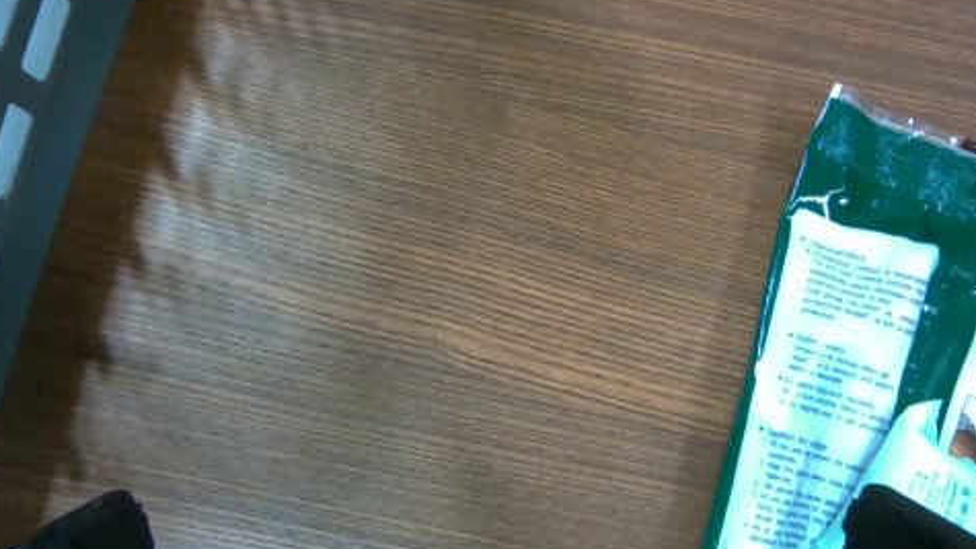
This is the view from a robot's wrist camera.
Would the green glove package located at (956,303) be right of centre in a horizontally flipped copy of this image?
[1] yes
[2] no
2
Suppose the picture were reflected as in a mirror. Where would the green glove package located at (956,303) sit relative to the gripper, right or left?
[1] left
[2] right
1
